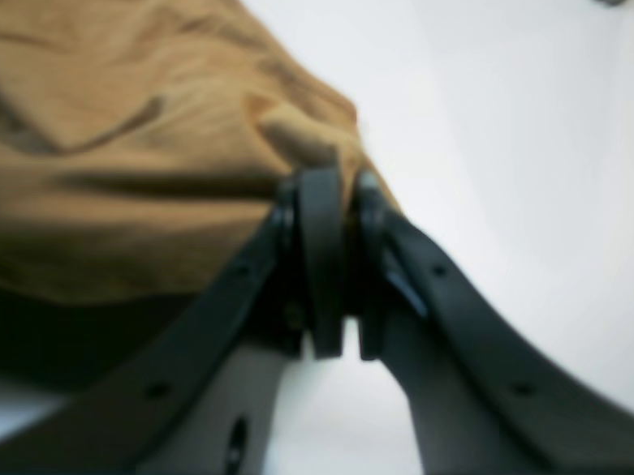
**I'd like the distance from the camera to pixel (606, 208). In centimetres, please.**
Around 23.0 centimetres.

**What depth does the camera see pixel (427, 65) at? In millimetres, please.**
Around 273 millimetres.

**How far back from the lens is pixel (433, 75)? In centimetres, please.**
Around 26.9 centimetres.

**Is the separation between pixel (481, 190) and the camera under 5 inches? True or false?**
False.

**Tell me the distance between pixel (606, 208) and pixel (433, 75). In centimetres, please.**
Around 12.5 centimetres.

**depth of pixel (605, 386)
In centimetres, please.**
Around 18.1 centimetres.

